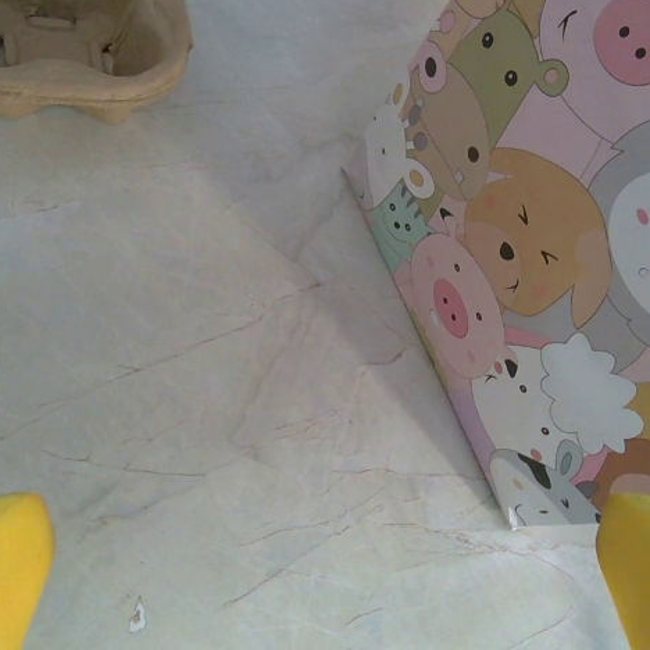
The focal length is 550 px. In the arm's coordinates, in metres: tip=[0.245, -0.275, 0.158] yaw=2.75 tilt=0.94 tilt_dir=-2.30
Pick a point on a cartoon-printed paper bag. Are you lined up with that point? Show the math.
Cartoon-printed paper bag: at (559, 174)
Going straight down, the gripper lands at: (177, 542)
Error right in the picture ≈ 0.094 m
Error up in the picture ≈ 0.113 m
Picture right, in the arm's axes = (cos(yaw), sin(yaw)) = (cos(2.75), sin(2.75)) = (-0.924, 0.382)
Picture up, in the arm's axes = (-sin(yaw), cos(yaw)) = (-0.382, -0.924)
Move = error right * picture right + error up * picture up = 0.094 * (-0.924, 0.382) + 0.113 * (-0.382, -0.924) = (-0.130, -0.069) m
Goal = tip + move = (0.245, -0.275) + (-0.130, -0.069) = (0.115, -0.344) m
Length of the move = sqrt((-0.130)^2 + (-0.069)^2) = 0.147 m
Lined up (within 0.02 m)? 0.147 >= 0.02, so no
